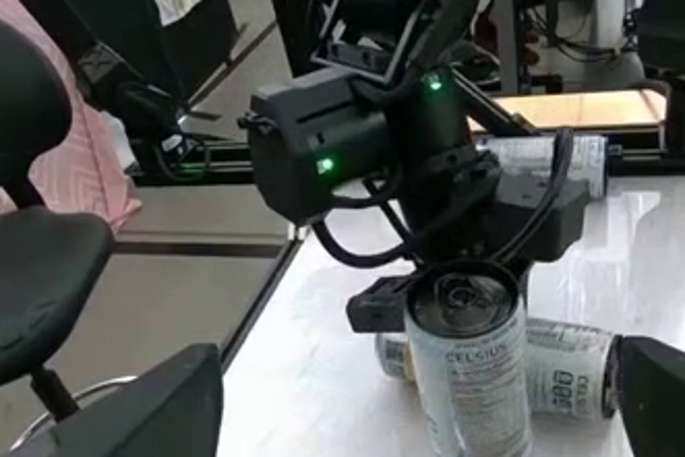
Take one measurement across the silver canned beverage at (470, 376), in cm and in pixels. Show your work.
Real size ≈ 5.2 cm
Edge pixels: (416, 381), (523, 373)
Apparent size = √((523 − 416)² + (381 − 373)²) = 107 px
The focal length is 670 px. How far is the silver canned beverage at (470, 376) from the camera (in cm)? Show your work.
Depth = focal length × real size / apparent size = 670 × 5.2 / 107 = 32.6 cm
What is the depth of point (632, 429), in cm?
10.0
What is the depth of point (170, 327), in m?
1.931
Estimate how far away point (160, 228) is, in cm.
241.8
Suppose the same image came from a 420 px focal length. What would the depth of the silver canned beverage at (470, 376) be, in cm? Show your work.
Depth = focal length × real size / apparent size = 420 × 5.2 / 107 = 20.4 cm
